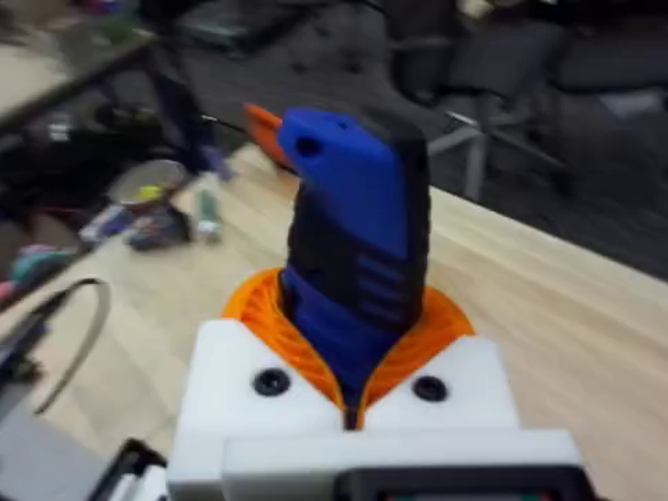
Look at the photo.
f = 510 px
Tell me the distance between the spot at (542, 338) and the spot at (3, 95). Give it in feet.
6.9
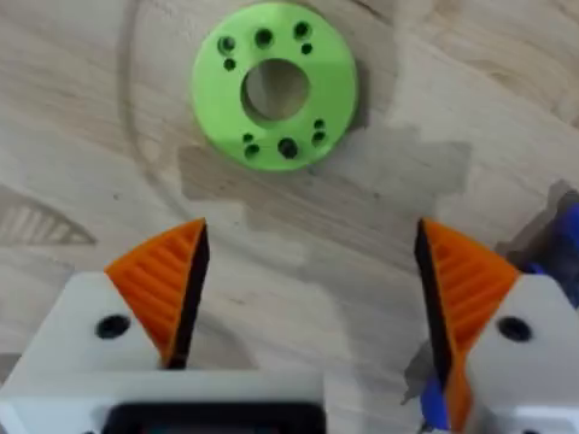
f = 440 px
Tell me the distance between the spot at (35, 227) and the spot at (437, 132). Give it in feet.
0.9
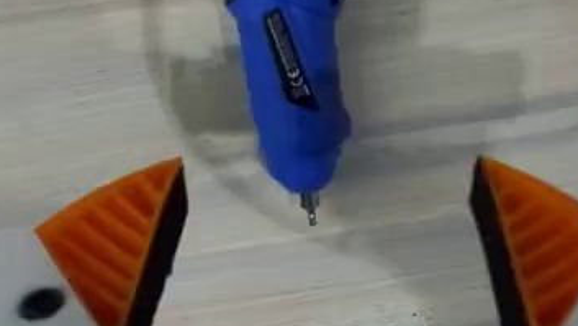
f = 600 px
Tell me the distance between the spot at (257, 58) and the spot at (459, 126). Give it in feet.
0.4
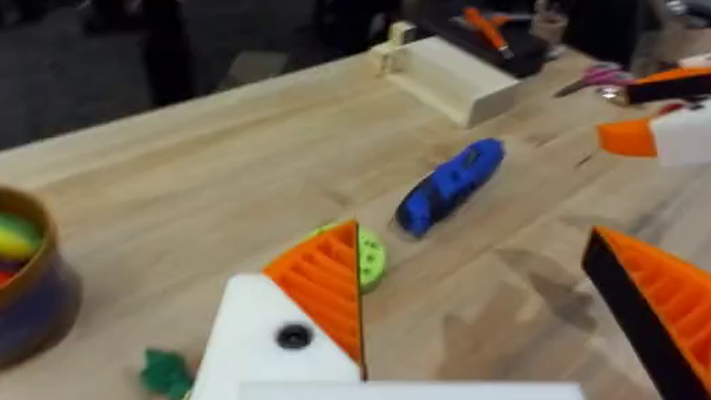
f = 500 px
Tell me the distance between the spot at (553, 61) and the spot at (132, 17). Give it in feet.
8.5
